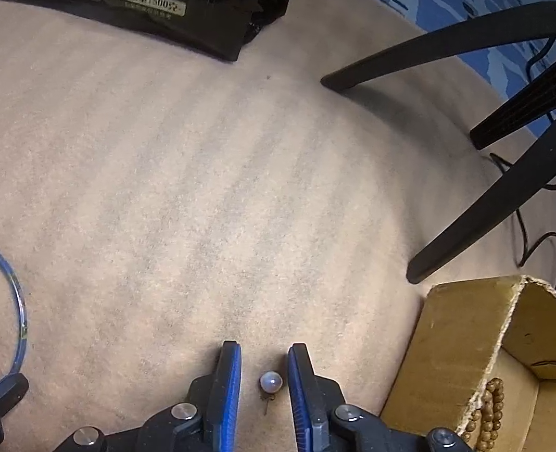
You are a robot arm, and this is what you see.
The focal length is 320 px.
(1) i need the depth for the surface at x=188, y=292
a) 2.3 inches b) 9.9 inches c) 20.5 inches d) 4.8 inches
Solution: d) 4.8 inches
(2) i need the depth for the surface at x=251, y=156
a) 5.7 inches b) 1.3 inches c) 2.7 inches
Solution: a) 5.7 inches
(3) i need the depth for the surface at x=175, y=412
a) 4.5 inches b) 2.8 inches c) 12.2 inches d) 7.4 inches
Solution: b) 2.8 inches
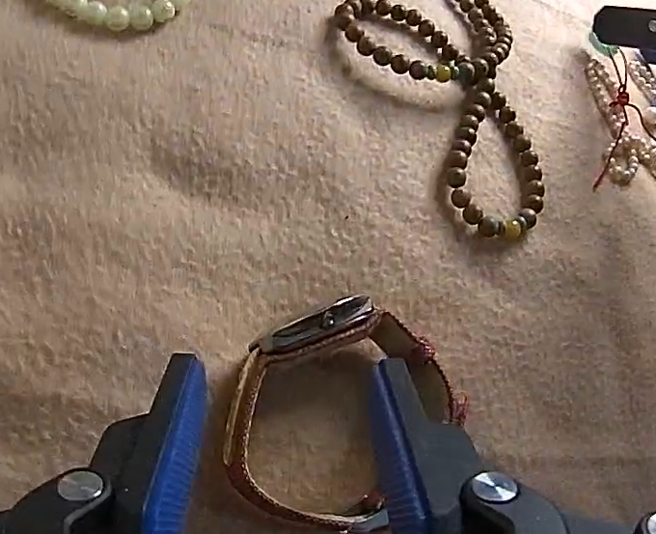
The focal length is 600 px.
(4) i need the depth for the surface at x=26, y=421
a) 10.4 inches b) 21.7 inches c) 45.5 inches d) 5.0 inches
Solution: d) 5.0 inches
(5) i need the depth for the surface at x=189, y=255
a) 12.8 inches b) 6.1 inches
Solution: b) 6.1 inches
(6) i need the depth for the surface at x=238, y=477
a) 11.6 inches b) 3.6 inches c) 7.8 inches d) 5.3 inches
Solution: d) 5.3 inches
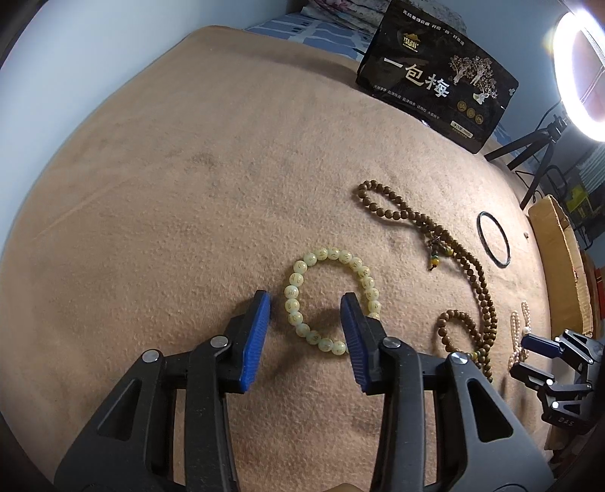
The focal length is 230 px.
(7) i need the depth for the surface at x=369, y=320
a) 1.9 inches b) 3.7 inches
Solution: b) 3.7 inches
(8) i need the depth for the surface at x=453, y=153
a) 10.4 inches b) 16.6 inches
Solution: a) 10.4 inches
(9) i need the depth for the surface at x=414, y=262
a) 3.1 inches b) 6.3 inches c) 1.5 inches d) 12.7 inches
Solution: b) 6.3 inches
